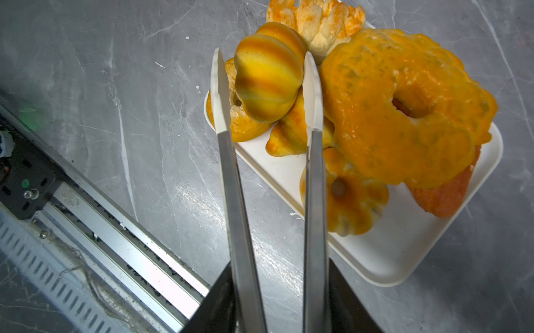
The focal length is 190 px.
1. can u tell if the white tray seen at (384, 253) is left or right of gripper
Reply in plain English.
The answer is right.
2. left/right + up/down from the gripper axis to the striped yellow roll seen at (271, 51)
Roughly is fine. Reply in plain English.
Go 4 millimetres to the left and 93 millimetres up.
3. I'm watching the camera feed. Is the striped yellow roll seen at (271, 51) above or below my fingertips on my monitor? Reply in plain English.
In the picture, the striped yellow roll seen at (271, 51) is above the fingertips.
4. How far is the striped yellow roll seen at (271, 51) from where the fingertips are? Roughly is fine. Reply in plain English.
I'd put it at 137 millimetres.
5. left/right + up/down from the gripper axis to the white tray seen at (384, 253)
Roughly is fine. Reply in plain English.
In the gripper frame, pointing the fingers straight at the white tray seen at (384, 253) calls for a shift of 123 millimetres to the right and 100 millimetres down.
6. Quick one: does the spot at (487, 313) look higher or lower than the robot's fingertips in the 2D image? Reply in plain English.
The spot at (487, 313) is lower in the 2D image.
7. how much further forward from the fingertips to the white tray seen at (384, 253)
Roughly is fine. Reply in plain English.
Approx. 85 millimetres.
